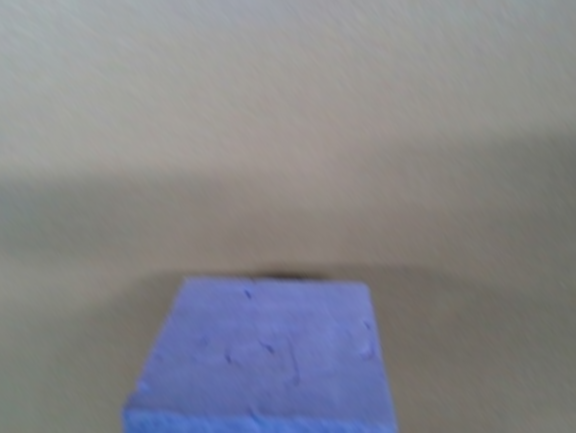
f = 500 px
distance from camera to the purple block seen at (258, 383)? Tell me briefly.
Estimated at 11.6 cm.
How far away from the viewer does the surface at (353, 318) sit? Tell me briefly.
I'd estimate 14.3 cm.
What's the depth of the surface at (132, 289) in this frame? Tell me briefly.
19.7 cm.
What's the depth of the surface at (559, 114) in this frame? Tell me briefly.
Around 17.1 cm.
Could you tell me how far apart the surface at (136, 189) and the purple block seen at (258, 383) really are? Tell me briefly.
roughly 9.9 cm
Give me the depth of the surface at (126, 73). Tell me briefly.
Somewhere near 17.5 cm.
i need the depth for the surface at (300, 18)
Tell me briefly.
It's roughly 16.7 cm from the lens.
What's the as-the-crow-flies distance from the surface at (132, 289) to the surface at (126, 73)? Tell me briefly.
Looks like 8.1 cm.
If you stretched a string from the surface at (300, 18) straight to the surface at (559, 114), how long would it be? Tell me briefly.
About 9.4 cm.
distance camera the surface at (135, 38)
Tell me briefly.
Somewhere near 17.1 cm.
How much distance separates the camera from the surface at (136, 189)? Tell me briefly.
About 18.6 cm.
